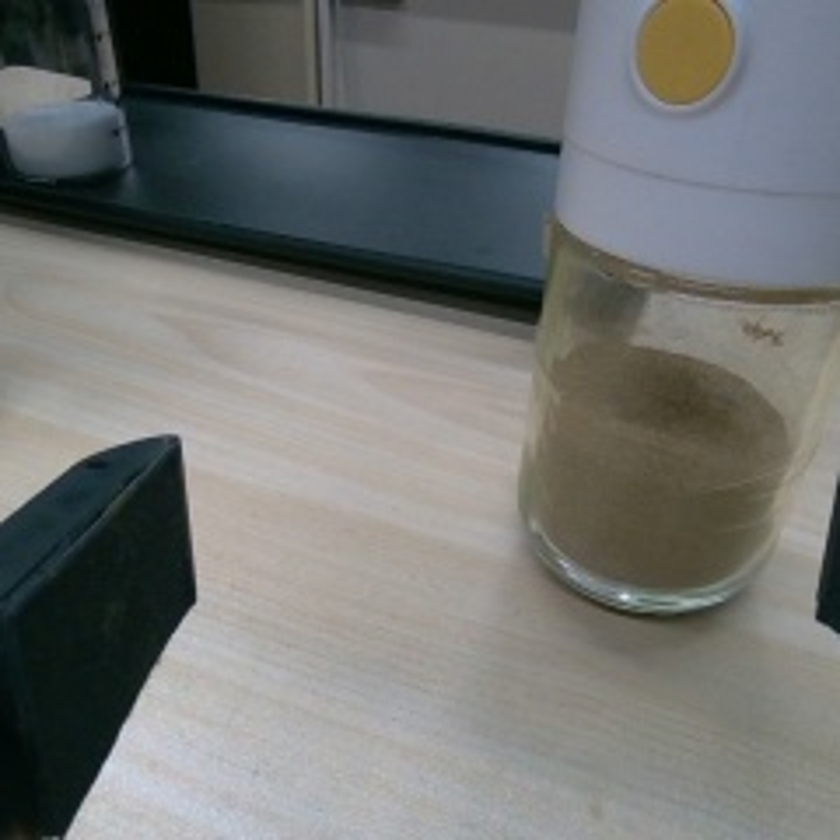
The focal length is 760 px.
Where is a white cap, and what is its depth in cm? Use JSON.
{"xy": [750, 134], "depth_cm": 10.7}
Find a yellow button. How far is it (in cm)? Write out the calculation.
Position in the image: (687, 40)
Edges: (638, 52), (733, 52)
Size in pixels = 733 - 638 = 95 px
Physical size ≈ 1.3 cm
Depth = focal length * physical size / size in pixels = 760 * 1.3 / 95 = 10.4 cm
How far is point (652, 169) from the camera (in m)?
0.115
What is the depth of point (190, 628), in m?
0.162
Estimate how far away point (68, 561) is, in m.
0.063
